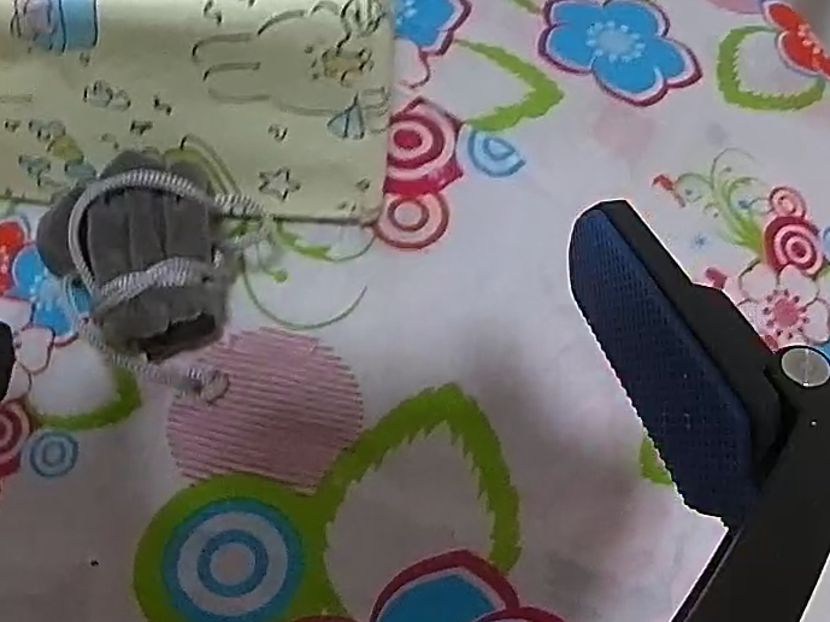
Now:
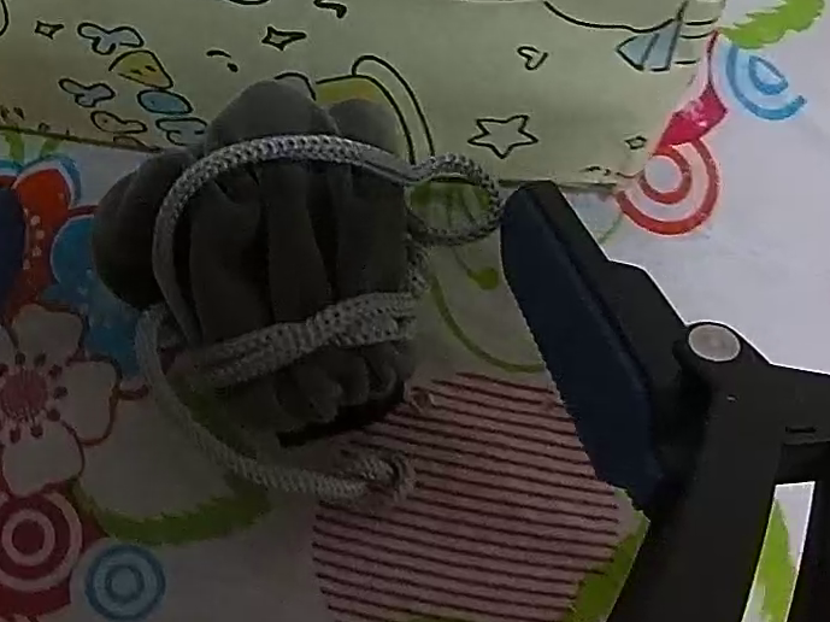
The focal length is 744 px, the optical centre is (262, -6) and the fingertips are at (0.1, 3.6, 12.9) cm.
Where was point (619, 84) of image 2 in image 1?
[335, 148]
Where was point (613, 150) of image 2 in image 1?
[350, 191]
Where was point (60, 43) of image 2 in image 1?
[18, 134]
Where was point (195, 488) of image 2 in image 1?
[98, 396]
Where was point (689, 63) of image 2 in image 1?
[376, 133]
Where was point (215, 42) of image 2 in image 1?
[104, 131]
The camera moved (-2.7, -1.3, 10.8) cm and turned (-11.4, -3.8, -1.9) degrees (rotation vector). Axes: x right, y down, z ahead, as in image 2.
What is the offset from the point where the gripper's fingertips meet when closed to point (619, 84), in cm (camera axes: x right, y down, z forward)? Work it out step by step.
Same point in image 1: (335, 148)
Lens distortion: too large to triangulate
Depth by eye ≈ 12.5 cm
Right of the camera ≈ 6.6 cm
Down from the camera ≈ 1.7 cm
Offset = (right, down, depth) − fingertips = (6.6, 1.7, 12.5) − (0.1, 3.6, 12.9) = (6.5, -1.9, -0.4) cm
If I closed now, would that point be between the fingertips? no
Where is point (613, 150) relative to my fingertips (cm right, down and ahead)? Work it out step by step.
Same point in image 1: (350, 191)
Lens distortion: too large to triangulate
Depth by eye ≈ 13.7 cm
Right of the camera ≈ 7.2 cm
Down from the camera ≈ 3.2 cm
Offset = (right, down, depth) − fingertips = (7.2, 3.2, 13.7) − (0.1, 3.6, 12.9) = (7.1, -0.4, 0.8) cm
If I closed now, would that point be between the fingertips? no
